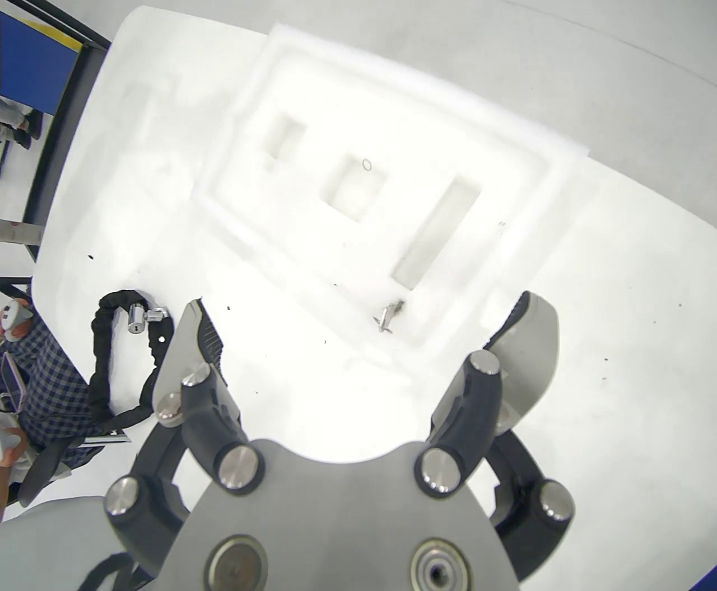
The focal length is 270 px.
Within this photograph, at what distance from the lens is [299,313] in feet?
0.97

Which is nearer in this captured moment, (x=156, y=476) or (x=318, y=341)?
(x=156, y=476)

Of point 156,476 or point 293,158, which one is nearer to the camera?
point 156,476

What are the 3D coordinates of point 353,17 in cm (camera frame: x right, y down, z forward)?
(2.7, -98.3, 89.8)

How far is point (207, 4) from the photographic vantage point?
1.14m

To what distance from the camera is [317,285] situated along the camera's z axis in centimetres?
25.3

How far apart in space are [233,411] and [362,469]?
0.143 ft

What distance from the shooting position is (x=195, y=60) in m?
0.34

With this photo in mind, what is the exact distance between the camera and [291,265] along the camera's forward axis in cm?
26.1

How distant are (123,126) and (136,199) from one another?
129mm

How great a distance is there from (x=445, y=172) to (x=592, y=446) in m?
0.26

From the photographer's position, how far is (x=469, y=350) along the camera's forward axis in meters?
0.24

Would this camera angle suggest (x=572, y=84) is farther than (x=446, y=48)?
No

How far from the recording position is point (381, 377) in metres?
0.27

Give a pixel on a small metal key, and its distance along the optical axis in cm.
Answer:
(389,317), 22.8 cm

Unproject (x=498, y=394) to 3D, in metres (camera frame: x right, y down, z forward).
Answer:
(0.042, 0.029, 0.071)

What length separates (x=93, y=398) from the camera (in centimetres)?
40.1

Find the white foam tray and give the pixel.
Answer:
(392, 111)

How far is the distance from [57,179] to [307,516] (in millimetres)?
1270
